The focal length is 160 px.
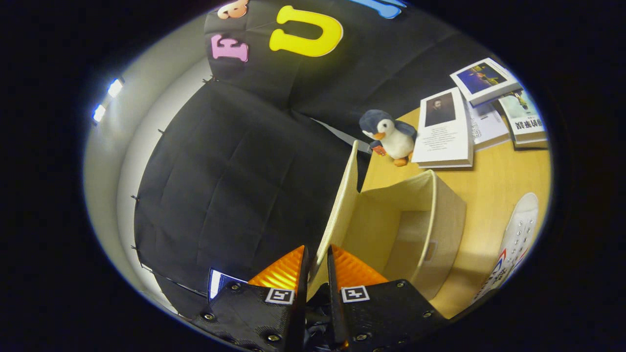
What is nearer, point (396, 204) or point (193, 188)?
point (396, 204)

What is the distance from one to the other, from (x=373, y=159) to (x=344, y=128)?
1.412 feet

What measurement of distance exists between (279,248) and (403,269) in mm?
811

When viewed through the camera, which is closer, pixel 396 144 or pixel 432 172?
pixel 432 172

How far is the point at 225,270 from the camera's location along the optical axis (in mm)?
779

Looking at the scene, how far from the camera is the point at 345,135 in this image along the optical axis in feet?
3.91

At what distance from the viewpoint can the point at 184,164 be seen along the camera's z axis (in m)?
0.80

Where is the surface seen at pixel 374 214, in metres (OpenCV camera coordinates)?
(0.130, 0.084, 0.347)

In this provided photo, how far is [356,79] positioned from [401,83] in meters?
0.21

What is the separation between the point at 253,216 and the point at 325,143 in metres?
0.73

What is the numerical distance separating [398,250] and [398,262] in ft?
0.12

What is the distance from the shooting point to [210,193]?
83.9 cm

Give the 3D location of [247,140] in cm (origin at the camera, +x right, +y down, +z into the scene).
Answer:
(-46.8, -32.2, 95.4)

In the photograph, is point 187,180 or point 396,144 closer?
point 396,144

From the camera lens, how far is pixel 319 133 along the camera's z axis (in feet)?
3.54

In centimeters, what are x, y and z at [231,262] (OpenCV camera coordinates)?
(-56.2, 59.4, 80.4)

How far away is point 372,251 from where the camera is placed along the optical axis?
32.7 cm

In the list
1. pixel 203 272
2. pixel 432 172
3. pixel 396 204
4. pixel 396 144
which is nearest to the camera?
pixel 432 172

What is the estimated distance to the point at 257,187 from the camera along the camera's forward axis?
943mm

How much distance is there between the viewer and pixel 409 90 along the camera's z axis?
1.682 ft

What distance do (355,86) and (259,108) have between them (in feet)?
2.31

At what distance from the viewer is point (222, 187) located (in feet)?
2.86

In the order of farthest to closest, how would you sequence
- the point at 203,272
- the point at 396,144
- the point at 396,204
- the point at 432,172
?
the point at 203,272, the point at 396,144, the point at 396,204, the point at 432,172
